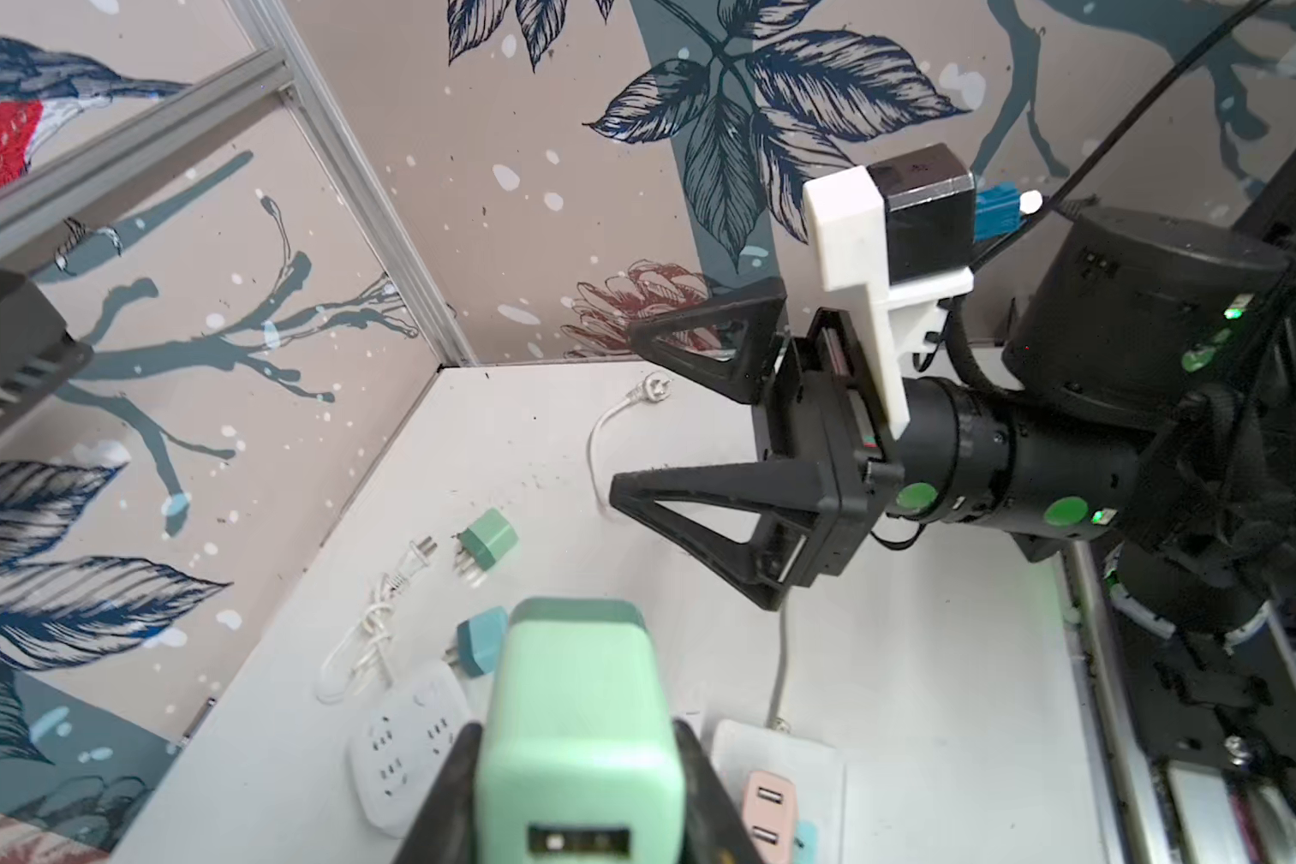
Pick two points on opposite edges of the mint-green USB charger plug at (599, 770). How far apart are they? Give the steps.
Real size ≈ 2.5 cm
Edges: (477, 769), (682, 772)
Size in pixels = √((682 − 477)² + (772 − 769)²) = 205 px
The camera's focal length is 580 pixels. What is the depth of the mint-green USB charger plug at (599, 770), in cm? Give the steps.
Depth = focal length × real size ÷ size in pixels = 580 × 2.5 ÷ 205 = 7.1 cm
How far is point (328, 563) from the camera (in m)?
0.674
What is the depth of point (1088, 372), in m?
0.211
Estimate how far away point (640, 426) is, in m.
0.650
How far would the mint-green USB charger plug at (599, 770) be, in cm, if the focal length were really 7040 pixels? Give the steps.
Depth = focal length × real size ÷ size in pixels = 7040 × 2.5 ÷ 205 = 85.9 cm
